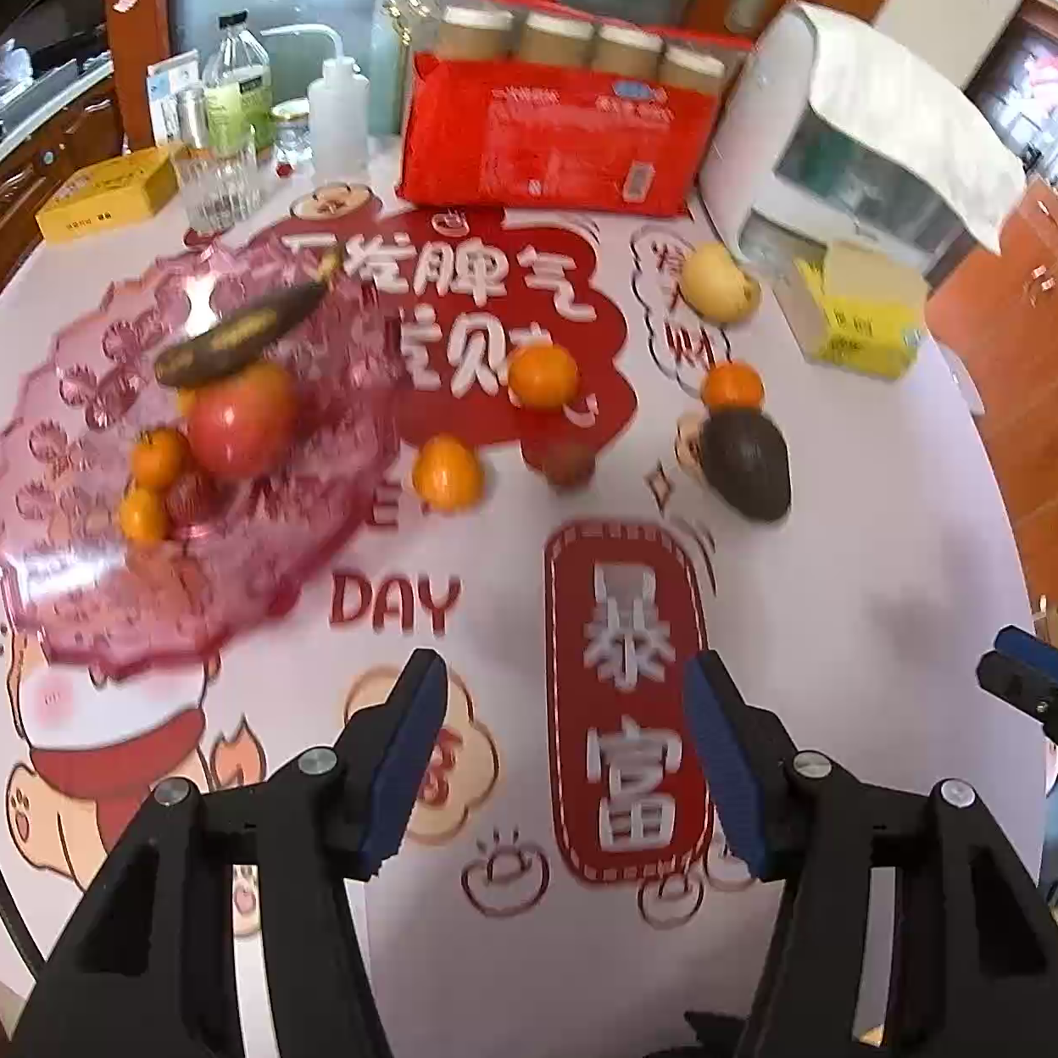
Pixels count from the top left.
1. If held right in front of the wrist camera, which would block more of the view, the orange seen at 544,375 or the yellow tissue box seen at 860,314? Return JSON.
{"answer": "the yellow tissue box"}
2. Hit the apple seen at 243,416 from its right side, as seen in the image: would it move toward the picture's middle? Return JSON.
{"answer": "no"}
3. If this photo were printed on clear film and viewed from the front, would the apple be on the right or left of the orange seen at 544,375? Return JSON.
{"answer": "left"}
4. Suppose the yellow tissue box seen at 860,314 and the apple traded containers that were each made to measure. Which would end up with spare room, the yellow tissue box seen at 860,314 or the apple? Return JSON.
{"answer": "the apple"}
